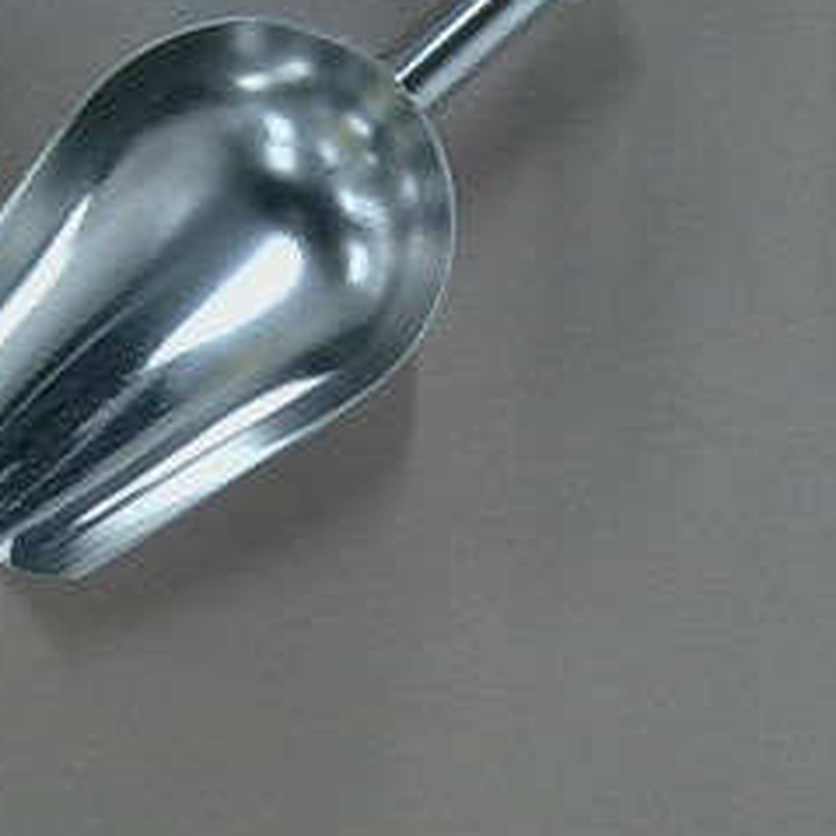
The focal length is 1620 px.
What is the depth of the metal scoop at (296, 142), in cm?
37.9
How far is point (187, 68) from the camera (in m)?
0.38
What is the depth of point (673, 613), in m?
0.41
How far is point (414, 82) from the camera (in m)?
0.38
